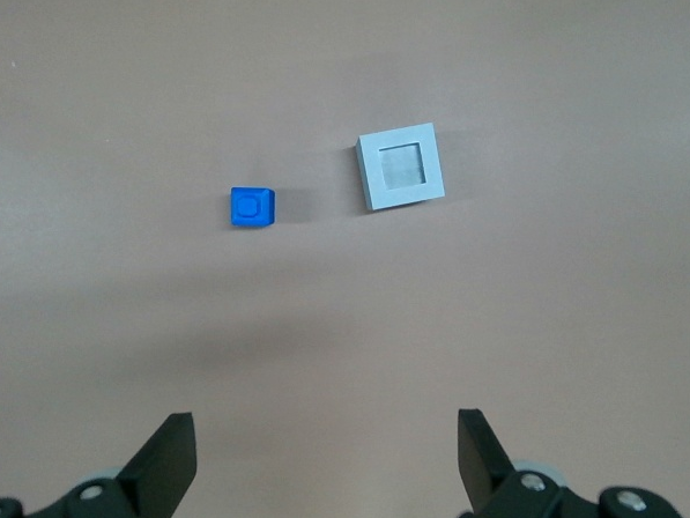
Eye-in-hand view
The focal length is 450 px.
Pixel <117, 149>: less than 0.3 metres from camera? no
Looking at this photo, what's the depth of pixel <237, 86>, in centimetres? 59.8
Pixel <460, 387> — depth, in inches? 25.3
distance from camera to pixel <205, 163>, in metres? 0.605
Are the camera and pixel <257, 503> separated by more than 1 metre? no
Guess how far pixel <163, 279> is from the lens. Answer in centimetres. 61.6
